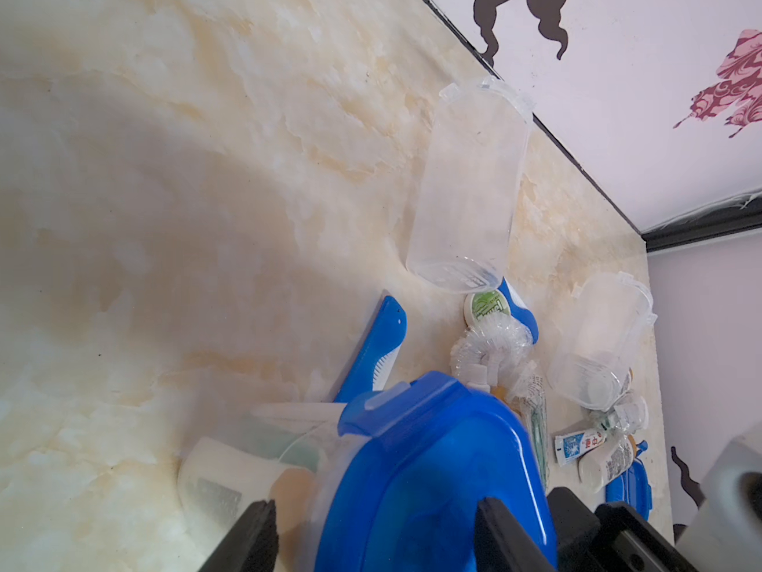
In the gripper's forward direction, the gap from the tips to the blue toothbrush at pixel 375,355 measures 6 in.
The off-center distance of the toothpaste tube at pixel 582,444 from the gripper centerline is 9 in right.
I need to move sideways to line up with the round tub at pixel 488,308, and the move is 4 in right.
